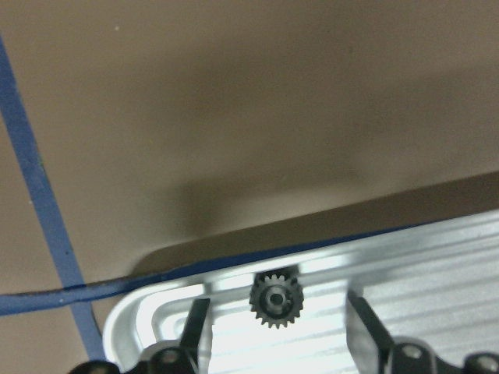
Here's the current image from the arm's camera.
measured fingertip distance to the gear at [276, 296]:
2.1 cm
